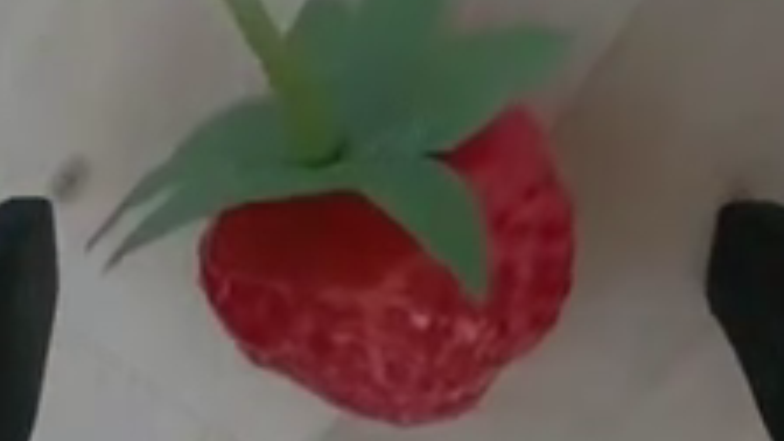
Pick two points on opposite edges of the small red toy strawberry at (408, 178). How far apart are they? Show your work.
Physical size ≈ 3.7 cm
Edges: (193, 135), (570, 211)
Size in the image = √((570 - 193)² + (211 - 135)²) = 385 px
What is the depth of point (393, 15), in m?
0.104
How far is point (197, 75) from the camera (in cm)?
11.2
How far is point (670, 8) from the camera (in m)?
0.102
